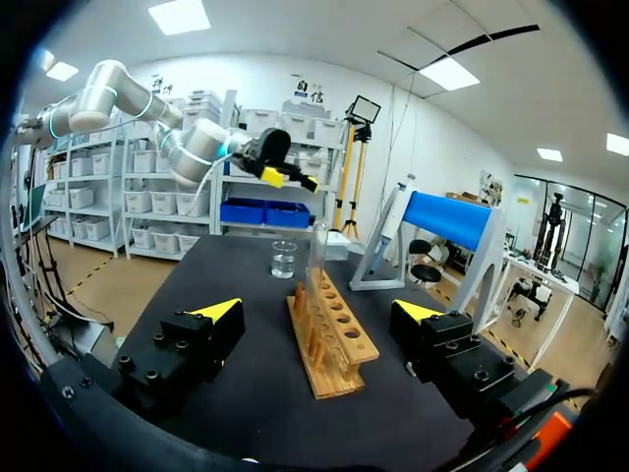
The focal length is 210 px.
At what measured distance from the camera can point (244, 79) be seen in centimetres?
191.2

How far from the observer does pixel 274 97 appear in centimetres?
207.8

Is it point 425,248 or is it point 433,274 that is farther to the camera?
point 425,248

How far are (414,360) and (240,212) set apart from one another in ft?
6.17

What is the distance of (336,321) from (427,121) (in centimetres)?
340.7

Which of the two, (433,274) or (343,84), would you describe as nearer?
(433,274)

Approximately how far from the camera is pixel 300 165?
1819mm

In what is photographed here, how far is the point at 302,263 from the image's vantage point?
63.6 centimetres

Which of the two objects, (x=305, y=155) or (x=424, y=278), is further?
(x=305, y=155)

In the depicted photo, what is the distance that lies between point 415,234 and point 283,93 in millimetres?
2626

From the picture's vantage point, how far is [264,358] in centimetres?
26.2

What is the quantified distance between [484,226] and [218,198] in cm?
194.6

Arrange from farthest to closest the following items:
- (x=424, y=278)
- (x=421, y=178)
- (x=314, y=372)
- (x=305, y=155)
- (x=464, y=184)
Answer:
(x=464, y=184) → (x=421, y=178) → (x=305, y=155) → (x=424, y=278) → (x=314, y=372)

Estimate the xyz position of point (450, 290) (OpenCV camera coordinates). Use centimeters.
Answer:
(164.0, 75.7, 212.2)

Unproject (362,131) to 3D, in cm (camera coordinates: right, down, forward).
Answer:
(45.8, -103.8, 198.4)

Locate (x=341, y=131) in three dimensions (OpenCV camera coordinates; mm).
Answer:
(222, -957, 1852)

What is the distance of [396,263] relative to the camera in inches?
107.85

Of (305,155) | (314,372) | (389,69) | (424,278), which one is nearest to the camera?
(314,372)

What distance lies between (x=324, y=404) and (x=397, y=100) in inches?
127.47

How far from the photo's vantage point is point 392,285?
0.53 meters

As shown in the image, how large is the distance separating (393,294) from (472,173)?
3.97 m

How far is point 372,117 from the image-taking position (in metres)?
1.71

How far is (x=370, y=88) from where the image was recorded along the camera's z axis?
2283 millimetres
